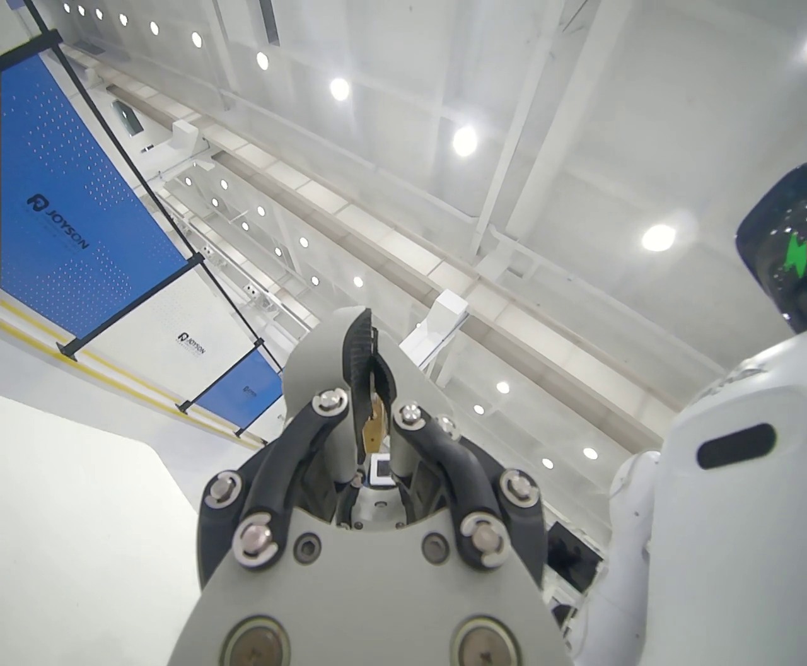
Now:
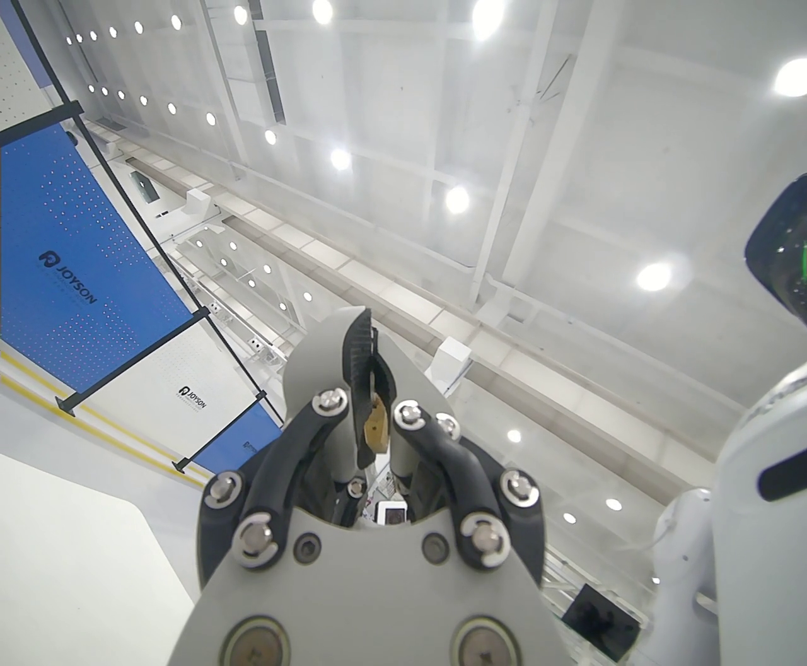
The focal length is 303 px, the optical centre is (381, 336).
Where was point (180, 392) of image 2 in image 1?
[179, 338]
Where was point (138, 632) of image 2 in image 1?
[161, 555]
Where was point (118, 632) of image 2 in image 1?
[143, 556]
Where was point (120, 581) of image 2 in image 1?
[142, 512]
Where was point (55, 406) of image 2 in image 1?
[57, 351]
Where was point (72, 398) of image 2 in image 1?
[73, 344]
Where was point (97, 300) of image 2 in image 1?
[89, 245]
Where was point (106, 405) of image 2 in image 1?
[107, 350]
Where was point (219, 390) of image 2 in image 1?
[217, 337]
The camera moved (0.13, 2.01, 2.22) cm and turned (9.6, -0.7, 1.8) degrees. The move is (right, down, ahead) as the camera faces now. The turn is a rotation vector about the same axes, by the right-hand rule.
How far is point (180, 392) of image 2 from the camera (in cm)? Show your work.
Same point in image 1: (179, 338)
Lens distortion: small
With the camera's turn undone = (179, 338) rotated by (-9.6, 0.7, -1.8) degrees = (182, 395)
Parallax in y = 395 - 392 = 3 px, too small to triangulate
Depth ≈ 260.8 cm
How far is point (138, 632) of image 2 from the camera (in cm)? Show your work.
Same point in image 1: (161, 555)
Lens distortion: too large to triangulate
Depth ≈ 34.3 cm
